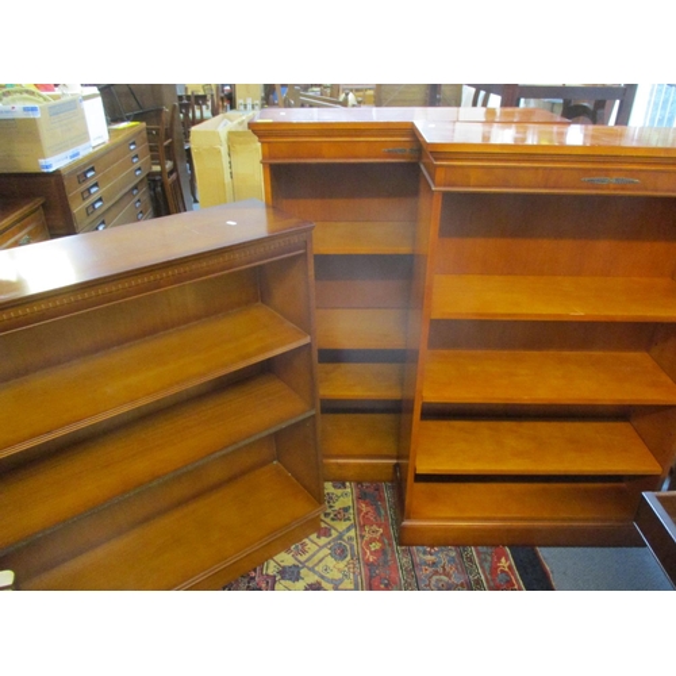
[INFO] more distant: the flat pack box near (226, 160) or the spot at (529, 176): the flat pack box near (226, 160)
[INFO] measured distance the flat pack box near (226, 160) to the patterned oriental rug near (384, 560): 1.9 m
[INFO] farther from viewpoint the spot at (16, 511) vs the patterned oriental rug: the patterned oriental rug
